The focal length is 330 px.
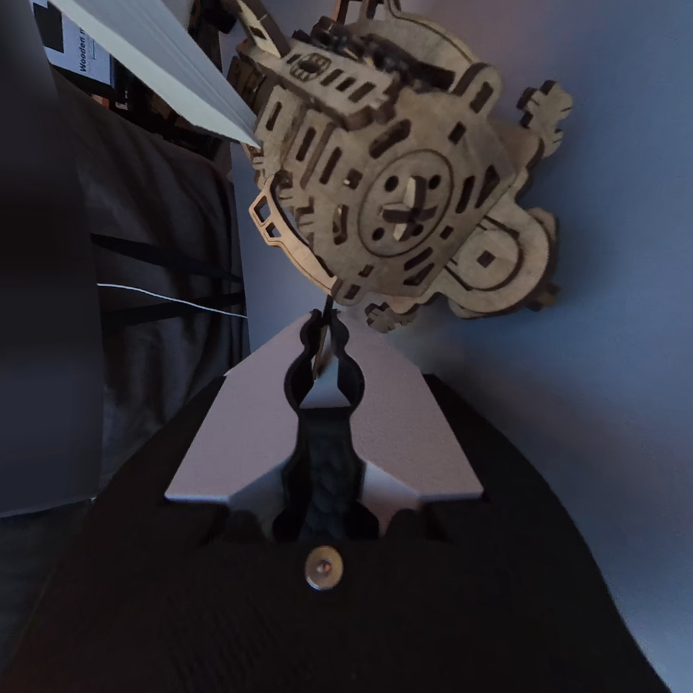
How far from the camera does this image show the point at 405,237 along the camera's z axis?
76 mm

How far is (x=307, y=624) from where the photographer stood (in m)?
0.045

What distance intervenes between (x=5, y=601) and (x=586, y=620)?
0.342 metres

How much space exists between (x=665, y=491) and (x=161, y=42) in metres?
0.159

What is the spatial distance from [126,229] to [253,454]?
274 mm

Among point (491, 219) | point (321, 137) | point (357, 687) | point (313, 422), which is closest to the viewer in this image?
point (357, 687)

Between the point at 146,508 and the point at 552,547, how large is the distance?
0.073 meters

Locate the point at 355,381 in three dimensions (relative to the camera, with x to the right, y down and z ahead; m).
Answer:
(0.002, 0.011, 0.099)

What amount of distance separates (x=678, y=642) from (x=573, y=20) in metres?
0.163

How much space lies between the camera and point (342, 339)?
116mm

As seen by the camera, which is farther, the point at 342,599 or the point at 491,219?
the point at 491,219

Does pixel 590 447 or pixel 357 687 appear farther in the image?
pixel 590 447

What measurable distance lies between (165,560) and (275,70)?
103 millimetres

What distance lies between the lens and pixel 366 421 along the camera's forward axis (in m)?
0.081

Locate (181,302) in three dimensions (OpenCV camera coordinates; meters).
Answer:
(-0.146, -0.038, 0.278)

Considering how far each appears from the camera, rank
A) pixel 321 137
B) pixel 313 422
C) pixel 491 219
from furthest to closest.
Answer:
pixel 313 422 → pixel 491 219 → pixel 321 137

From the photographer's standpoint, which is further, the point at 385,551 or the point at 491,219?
the point at 491,219

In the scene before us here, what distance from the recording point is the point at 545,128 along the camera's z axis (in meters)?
0.083

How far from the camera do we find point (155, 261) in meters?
0.266

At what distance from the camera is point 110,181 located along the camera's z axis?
250 mm

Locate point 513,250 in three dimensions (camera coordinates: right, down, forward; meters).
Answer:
(0.038, -0.022, 0.078)

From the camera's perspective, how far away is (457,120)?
0.064 m

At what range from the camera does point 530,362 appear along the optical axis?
107 mm
